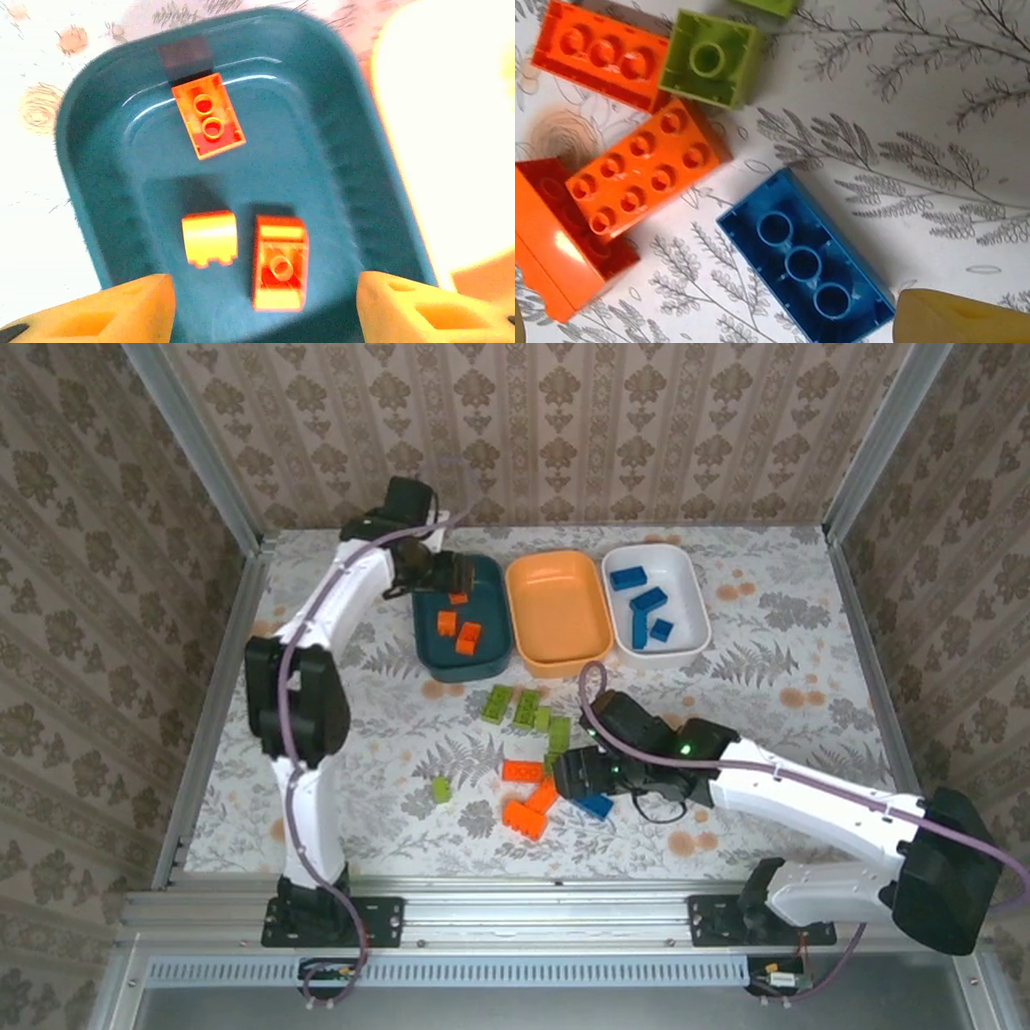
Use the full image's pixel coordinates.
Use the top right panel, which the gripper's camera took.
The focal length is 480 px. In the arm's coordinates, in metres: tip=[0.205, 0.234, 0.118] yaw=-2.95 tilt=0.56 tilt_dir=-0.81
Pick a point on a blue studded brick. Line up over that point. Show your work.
Blue studded brick: pixel (803, 261)
Where the gripper would land: (781, 234)
Offset right in the image ≈ 0.007 m
Offset up in the image ≈ -0.011 m
Image right, in the arm's axes = (cos(yaw), sin(yaw)) = (cos(-2.95), sin(-2.95)) = (-0.982, -0.190)
Image up, in the arm's axes = (-sin(yaw), cos(yaw)) = (0.190, -0.982)
Move = offset right · image right + offset up · image up = 0.007 · (-0.982, -0.190) + (-0.011) · (0.190, -0.982) = (-0.009, 0.009) m
New position = tip + move = (0.205, 0.234) + (-0.009, 0.009) = (0.196, 0.243) m
Length of the move = √((-0.009)² + 0.009²) = 0.013 m
Lined up to begin with (within 0.02 m)? 0.013 < 0.02, so yes
